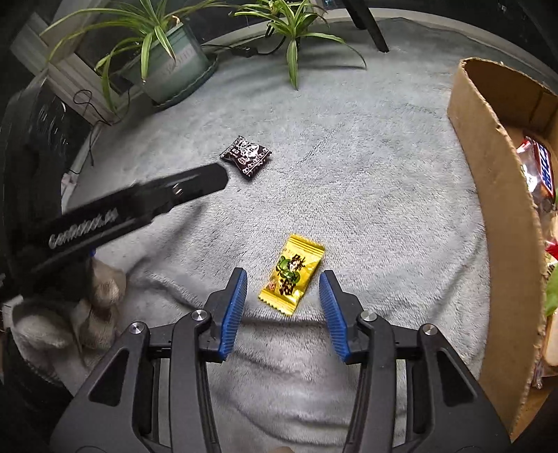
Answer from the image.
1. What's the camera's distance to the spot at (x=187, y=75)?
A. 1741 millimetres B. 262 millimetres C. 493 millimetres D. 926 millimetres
B
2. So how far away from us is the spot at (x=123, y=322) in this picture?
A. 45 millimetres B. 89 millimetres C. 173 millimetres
C
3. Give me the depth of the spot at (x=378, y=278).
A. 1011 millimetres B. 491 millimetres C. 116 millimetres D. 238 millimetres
C
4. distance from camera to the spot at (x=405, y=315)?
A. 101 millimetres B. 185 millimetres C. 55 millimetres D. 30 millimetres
A
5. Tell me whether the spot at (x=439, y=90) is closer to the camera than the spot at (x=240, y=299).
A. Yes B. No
B
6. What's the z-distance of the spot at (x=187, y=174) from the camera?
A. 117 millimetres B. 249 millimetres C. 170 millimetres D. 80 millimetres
A
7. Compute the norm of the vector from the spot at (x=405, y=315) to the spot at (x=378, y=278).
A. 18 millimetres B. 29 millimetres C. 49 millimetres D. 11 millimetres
B
